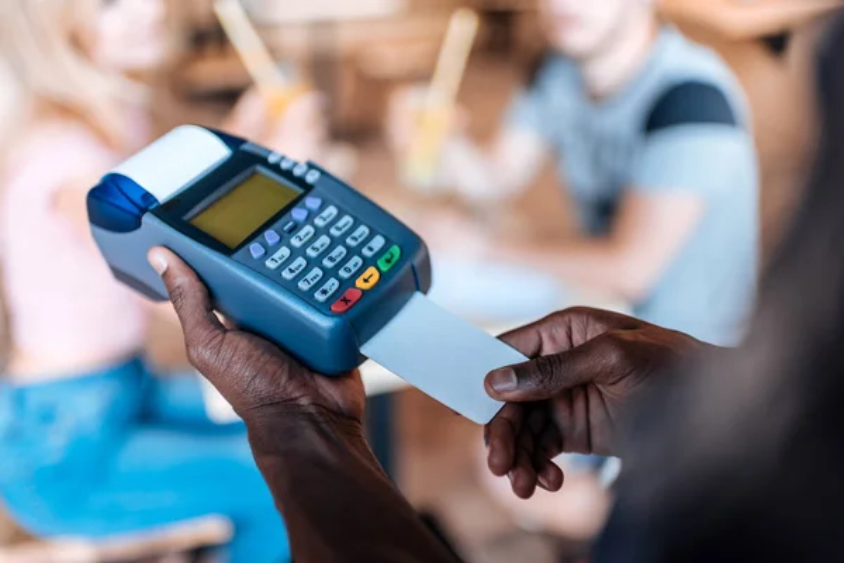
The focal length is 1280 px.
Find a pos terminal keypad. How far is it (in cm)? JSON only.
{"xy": [324, 255], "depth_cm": 77.3}
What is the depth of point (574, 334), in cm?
84.3
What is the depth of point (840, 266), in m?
0.552
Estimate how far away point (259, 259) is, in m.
0.753
